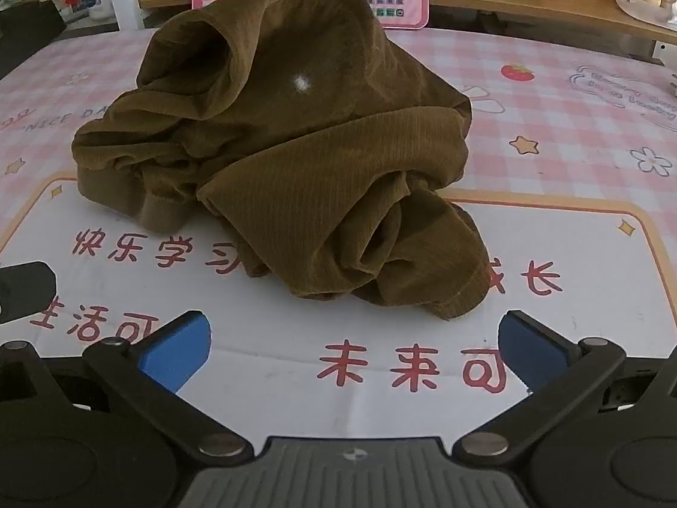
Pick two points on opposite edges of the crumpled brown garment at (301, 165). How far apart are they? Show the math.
Physical size: about 16.5 cm
Opposite edges: (254, 275), (370, 8)
Apparent size = sqrt((370 - 254)^2 + (275 - 8)^2) = 291 px
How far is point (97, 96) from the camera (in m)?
0.447
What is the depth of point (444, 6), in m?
0.536
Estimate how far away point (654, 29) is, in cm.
49.1
